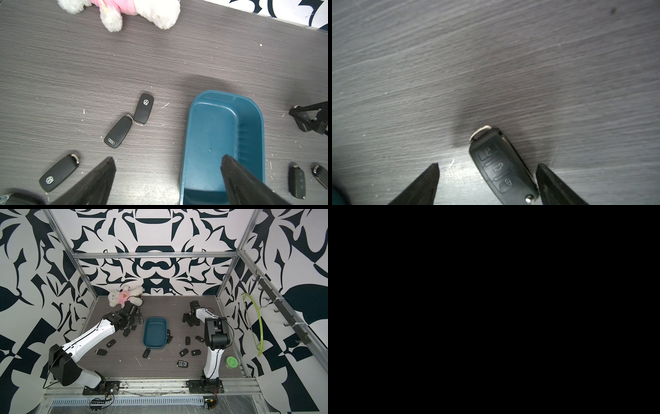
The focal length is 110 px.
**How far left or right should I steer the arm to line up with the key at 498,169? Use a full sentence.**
The TCP must translate sideways to align with the key at 498,169, by 0.5 cm right.

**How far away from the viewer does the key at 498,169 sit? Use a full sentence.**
The key at 498,169 lies at roughly 9.0 cm from the camera.

